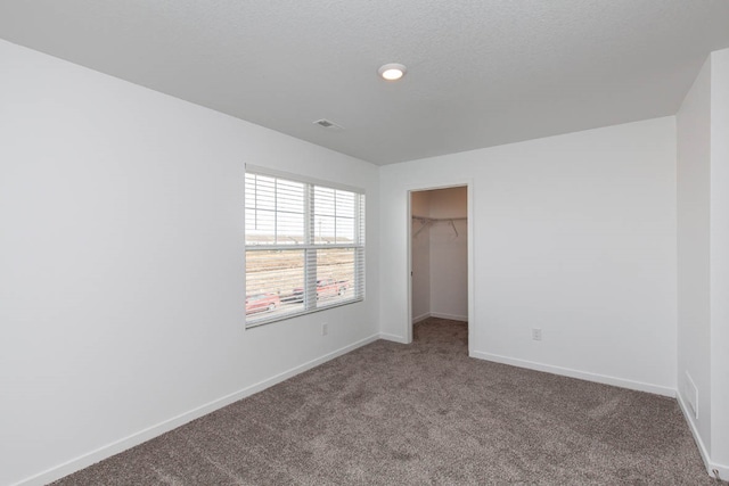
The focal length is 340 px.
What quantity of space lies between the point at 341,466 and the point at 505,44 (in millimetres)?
2610

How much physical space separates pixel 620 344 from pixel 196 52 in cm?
409

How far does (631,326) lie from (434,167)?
2.60 metres

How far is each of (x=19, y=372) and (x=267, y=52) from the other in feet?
7.36

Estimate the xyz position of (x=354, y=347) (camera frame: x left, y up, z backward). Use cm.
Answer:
(12, -133, -428)

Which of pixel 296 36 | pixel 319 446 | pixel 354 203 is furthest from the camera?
pixel 354 203

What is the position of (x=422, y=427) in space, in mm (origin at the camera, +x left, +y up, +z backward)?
(-420, -1349, -2475)

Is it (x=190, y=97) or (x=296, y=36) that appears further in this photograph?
(x=190, y=97)

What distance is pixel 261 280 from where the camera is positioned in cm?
321

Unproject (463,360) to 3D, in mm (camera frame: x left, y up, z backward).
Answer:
(-1127, -1342, -3873)

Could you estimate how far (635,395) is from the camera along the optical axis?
2.94m

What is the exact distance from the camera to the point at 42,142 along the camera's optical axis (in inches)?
76.6

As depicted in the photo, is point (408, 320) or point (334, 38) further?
point (408, 320)

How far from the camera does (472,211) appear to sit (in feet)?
13.2

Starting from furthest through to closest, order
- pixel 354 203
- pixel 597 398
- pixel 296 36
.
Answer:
pixel 354 203
pixel 597 398
pixel 296 36

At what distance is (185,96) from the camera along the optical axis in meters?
2.50

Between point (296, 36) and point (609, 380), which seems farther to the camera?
point (609, 380)

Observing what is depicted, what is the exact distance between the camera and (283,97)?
252 cm

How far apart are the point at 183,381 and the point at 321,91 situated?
239 centimetres

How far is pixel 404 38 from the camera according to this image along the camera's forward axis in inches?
70.3

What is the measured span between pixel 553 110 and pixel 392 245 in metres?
2.46

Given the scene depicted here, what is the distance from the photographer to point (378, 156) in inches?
165

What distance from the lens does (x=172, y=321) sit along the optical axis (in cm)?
251
